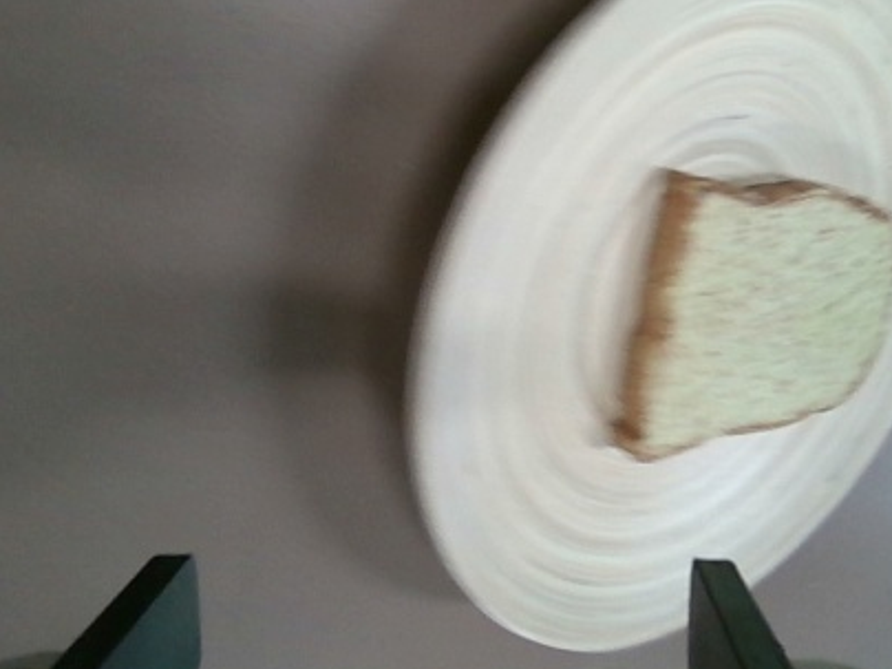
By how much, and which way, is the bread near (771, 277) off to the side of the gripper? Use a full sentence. Seen from the wrist camera, the bread near (771, 277) is offset from the fingertips by 4.9 inches to the right.
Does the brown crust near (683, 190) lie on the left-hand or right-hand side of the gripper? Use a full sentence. Measured against the claw, the brown crust near (683, 190) lies right.
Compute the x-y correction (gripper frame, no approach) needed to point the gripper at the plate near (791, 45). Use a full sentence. Move the gripper 4.8 inches to the right and 5.5 inches up.
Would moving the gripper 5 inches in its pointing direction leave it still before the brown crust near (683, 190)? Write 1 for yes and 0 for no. 1
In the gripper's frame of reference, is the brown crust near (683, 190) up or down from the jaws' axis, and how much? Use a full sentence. The TCP, moving up or down in the tool frame to center on the brown crust near (683, 190), needs to go 3.3 inches up.
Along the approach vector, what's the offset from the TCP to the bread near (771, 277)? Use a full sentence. Counting only the direction the gripper points, the bread near (771, 277) is ahead of the jaw tips by 7.8 inches.
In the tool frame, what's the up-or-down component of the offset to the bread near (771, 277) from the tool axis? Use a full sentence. To bring the jaws onto the bread near (771, 277) vertically in the wrist view, the gripper should travel 1.9 inches up.
